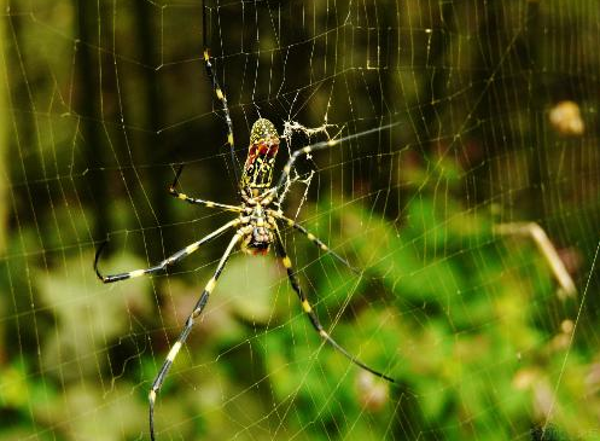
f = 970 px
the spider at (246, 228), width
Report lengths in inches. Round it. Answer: 2 in.
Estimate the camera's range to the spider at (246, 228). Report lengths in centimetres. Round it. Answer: 16 cm.
